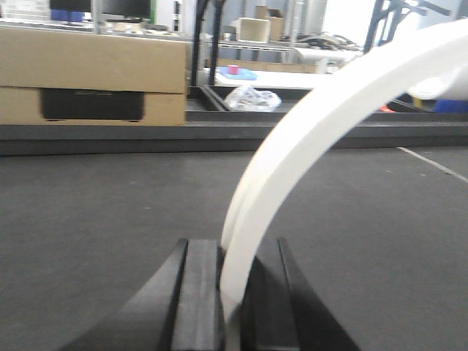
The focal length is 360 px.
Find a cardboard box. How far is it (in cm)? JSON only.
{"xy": [77, 67], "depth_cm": 83.9}
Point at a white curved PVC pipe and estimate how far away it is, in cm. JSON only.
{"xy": [332, 109], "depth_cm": 8.2}
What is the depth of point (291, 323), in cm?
7.4
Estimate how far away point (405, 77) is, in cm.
8.1
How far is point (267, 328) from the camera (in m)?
0.07
